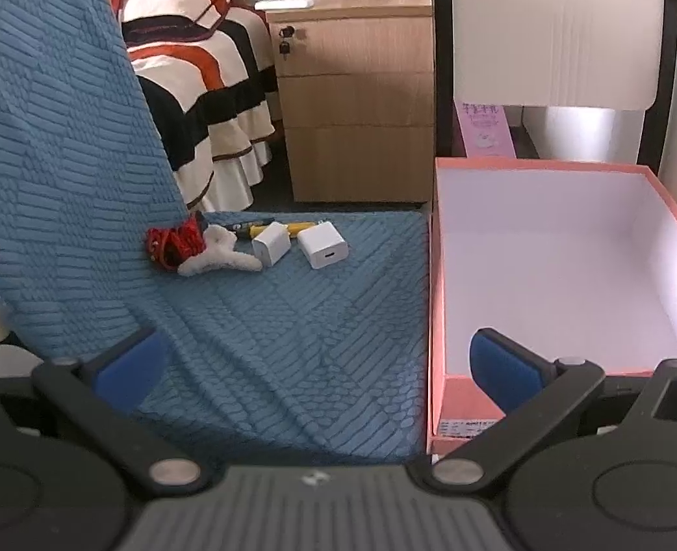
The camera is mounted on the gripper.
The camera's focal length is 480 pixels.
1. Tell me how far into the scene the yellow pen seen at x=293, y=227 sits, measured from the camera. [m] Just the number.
0.668
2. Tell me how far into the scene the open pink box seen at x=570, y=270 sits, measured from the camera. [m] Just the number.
0.578
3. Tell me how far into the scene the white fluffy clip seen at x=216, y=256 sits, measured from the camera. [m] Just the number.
0.618
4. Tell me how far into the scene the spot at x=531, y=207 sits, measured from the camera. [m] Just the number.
0.611
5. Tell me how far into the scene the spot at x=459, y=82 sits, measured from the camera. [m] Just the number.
0.546
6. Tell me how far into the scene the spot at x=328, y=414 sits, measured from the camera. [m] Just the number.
0.462
